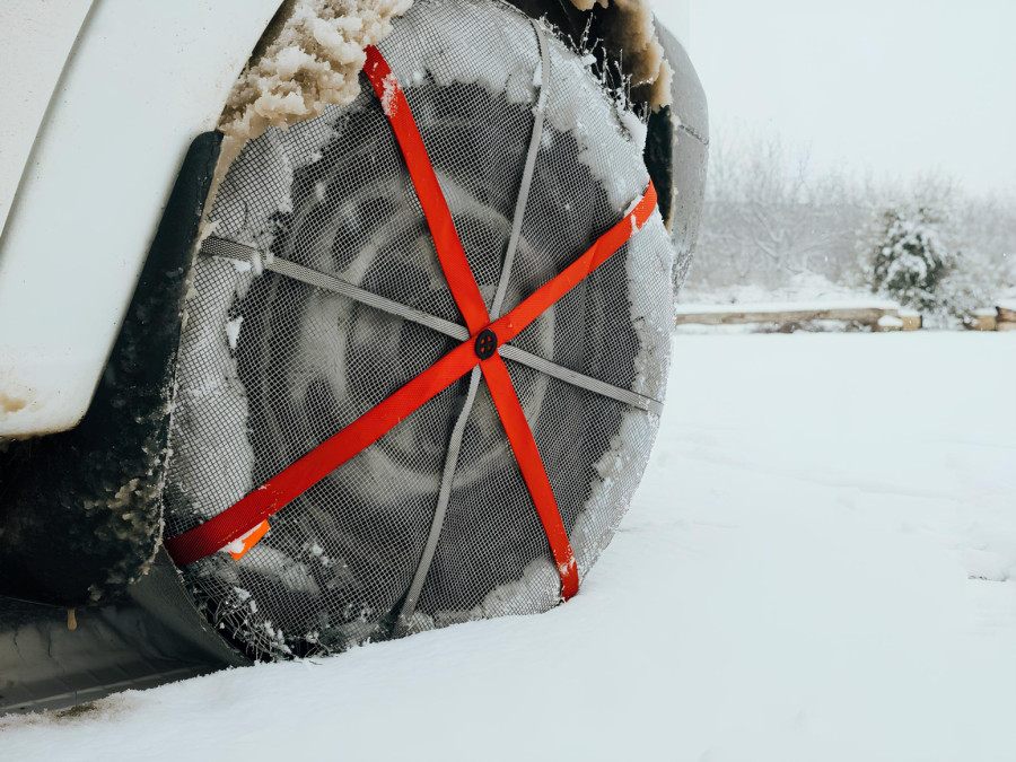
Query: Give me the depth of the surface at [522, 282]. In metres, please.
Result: About 1.33 m
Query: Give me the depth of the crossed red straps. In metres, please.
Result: About 1.30 m
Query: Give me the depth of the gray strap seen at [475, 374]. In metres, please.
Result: About 1.31 m
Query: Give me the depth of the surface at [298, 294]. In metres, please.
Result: About 1.27 m
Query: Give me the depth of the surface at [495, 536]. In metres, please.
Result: About 1.35 m
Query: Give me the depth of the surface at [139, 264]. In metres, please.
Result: About 1.21 m
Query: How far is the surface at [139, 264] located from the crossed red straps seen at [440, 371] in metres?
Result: About 0.31 m
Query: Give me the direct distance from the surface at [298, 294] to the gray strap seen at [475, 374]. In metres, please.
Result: About 0.20 m
